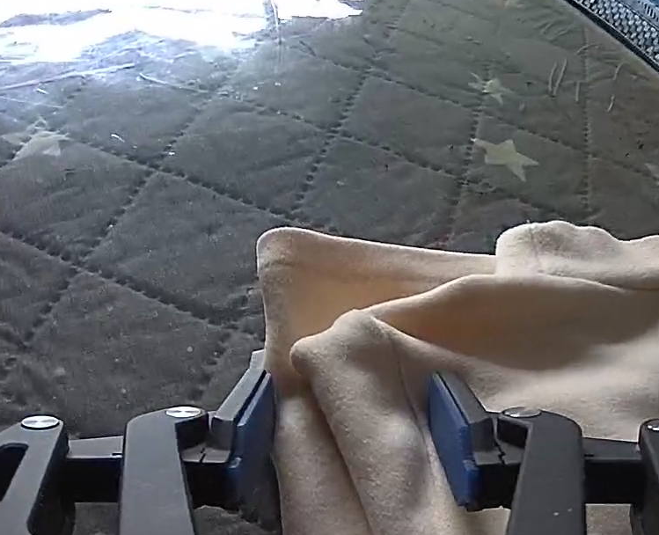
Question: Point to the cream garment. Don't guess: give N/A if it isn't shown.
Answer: (611, 355)

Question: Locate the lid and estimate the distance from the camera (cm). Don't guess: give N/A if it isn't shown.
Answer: N/A

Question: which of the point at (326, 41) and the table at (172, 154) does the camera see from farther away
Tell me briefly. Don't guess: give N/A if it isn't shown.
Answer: Looks like the point at (326, 41).

